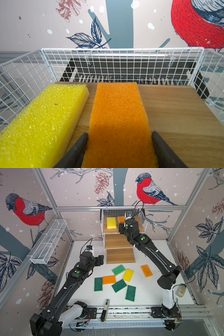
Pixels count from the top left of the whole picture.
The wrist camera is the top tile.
**Question:** Left/right offset of the yellow sponge near 44,116 with respect to the end effector? Roughly is fine.
**Answer:** left by 4 inches

**Question:** find the forward offset of the yellow sponge near 44,116 from the fingertips along the tool axis
Roughly is fine.
**Answer:** approximately 1 inch

